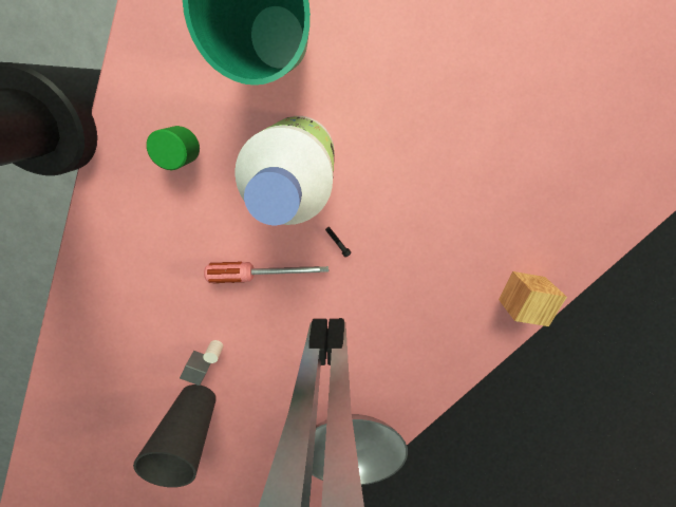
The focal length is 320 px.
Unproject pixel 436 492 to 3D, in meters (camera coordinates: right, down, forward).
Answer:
(0.185, 0.448, 0.602)

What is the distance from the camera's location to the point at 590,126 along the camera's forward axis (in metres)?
0.289

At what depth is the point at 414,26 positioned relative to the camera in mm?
256

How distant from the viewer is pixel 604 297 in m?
0.503

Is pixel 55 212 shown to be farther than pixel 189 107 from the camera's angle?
Yes

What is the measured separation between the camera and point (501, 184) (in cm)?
31.4

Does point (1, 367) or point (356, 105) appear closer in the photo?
point (356, 105)

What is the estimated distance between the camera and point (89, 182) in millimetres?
315

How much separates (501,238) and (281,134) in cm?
25.9

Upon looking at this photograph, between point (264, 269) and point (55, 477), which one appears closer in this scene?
point (264, 269)

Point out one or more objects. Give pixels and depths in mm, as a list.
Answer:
- cap (213, 352): 389 mm
- screwdriver (247, 271): 338 mm
- cube (531, 299): 329 mm
- bolt (338, 242): 335 mm
- cylinder (172, 147): 269 mm
- bottle (286, 165): 185 mm

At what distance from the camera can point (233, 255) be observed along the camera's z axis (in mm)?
351

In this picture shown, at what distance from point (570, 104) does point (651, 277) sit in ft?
1.131

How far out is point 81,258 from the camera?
0.353m

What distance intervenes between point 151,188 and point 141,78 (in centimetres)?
9.7

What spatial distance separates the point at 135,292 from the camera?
37.3cm

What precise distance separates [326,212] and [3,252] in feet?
5.860

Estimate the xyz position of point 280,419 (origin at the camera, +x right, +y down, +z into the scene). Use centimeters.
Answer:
(-8.5, 24.7, 47.6)
